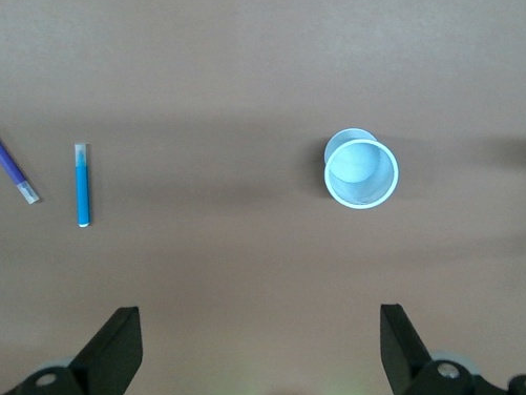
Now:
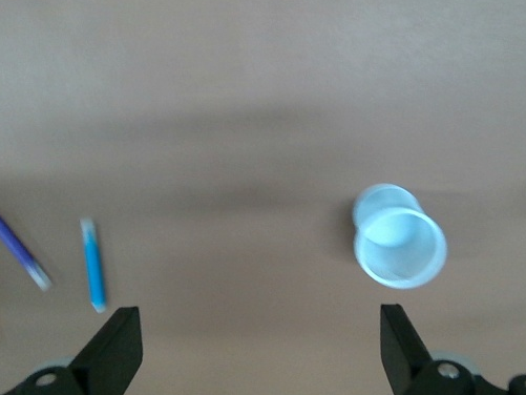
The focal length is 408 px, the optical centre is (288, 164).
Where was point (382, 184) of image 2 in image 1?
[350, 128]
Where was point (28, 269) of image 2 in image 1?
[18, 185]
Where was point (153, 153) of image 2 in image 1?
[147, 83]
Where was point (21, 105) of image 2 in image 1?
[25, 27]
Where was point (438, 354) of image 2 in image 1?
[387, 284]
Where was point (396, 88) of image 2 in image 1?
[370, 41]
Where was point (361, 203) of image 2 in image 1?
[331, 141]
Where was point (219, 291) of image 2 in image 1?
[198, 216]
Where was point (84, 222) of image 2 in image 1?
[77, 146]
